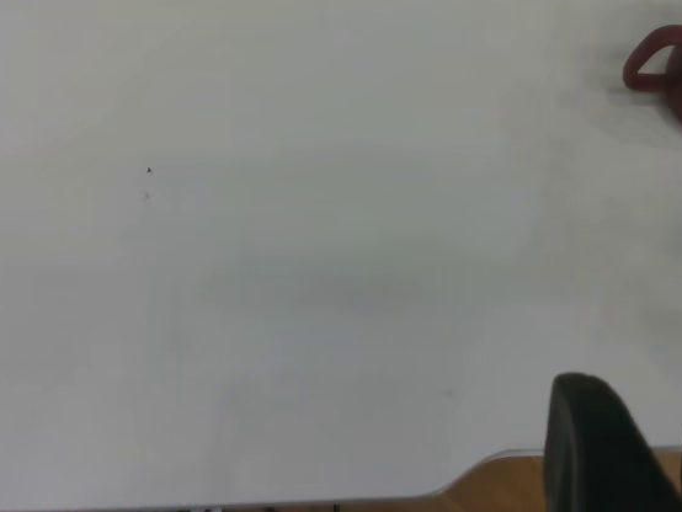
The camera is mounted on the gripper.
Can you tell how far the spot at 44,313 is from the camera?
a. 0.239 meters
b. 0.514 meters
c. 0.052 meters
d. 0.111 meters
b. 0.514 meters

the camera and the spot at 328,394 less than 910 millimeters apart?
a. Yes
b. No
a. Yes

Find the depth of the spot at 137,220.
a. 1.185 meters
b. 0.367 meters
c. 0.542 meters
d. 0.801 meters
c. 0.542 meters

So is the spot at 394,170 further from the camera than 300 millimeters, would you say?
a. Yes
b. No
a. Yes

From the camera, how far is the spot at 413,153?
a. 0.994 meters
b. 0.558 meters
b. 0.558 meters

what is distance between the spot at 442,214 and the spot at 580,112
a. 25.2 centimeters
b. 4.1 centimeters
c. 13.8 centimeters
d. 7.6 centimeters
c. 13.8 centimeters

